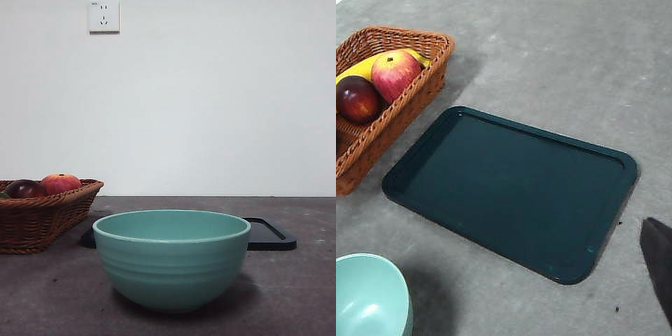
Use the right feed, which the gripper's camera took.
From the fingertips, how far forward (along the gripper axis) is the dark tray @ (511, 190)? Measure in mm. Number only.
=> 312
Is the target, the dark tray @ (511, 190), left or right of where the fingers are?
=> right
